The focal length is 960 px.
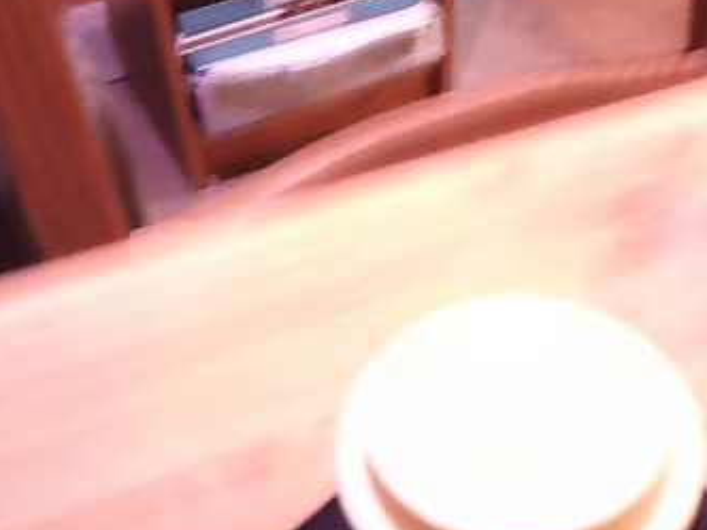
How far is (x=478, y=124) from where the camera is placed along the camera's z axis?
395 mm

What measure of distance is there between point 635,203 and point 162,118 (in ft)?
3.779

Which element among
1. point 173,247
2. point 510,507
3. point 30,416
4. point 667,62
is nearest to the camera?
point 510,507

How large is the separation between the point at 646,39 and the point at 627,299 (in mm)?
1416

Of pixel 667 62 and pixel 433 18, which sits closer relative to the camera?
pixel 667 62

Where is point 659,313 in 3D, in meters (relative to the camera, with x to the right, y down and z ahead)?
(0.055, 0.009, 0.169)

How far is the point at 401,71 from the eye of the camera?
4.274 feet

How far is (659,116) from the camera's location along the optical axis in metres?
0.209

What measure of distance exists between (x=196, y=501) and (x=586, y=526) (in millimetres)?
83

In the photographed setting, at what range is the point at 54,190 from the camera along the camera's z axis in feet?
1.126

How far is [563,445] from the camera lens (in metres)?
0.086

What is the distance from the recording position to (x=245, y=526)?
146 mm

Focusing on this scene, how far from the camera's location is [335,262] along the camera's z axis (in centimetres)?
18.3

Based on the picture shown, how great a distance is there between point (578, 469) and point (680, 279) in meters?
0.100

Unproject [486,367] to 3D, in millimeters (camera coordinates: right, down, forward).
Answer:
(13, 10, 93)

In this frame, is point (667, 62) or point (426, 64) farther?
point (426, 64)

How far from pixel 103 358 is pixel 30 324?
16 mm

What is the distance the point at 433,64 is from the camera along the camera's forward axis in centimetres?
132.8

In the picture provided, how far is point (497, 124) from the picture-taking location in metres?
0.399

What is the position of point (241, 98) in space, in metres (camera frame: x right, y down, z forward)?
(-0.138, -0.208, 1.228)

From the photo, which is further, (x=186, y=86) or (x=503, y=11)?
(x=503, y=11)

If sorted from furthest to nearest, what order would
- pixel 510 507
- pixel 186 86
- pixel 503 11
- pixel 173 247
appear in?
pixel 503 11, pixel 186 86, pixel 173 247, pixel 510 507

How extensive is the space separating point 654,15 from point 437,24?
0.460 m
